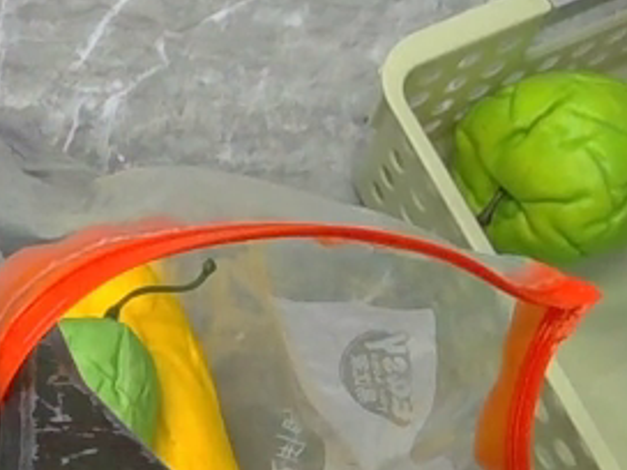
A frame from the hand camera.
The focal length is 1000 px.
**Question:** Is the camera more than 3.8 cm away from the spot at [5, 422]?
[A] No
[B] Yes
**Answer:** [B] Yes

**Question:** Is the camera more than 20 cm away from the spot at [584, 77]?
[A] Yes
[B] No
**Answer:** [A] Yes

**Question:** Is the camera more than 46 cm away from the spot at [540, 107]?
[A] Yes
[B] No
**Answer:** [B] No

**Question:** Is the camera more than 60 cm away from the spot at [605, 116]?
[A] No
[B] Yes
**Answer:** [A] No

**Question:** Is the camera more than 20 cm away from the spot at [19, 411]?
[A] No
[B] Yes
**Answer:** [A] No

**Question:** Is the camera more than 20 cm away from the spot at [14, 40]?
[A] No
[B] Yes
**Answer:** [B] Yes

**Question:** what depth is the spot at [436, 10] at
[A] 21.6 cm
[B] 43.6 cm
**Answer:** [B] 43.6 cm

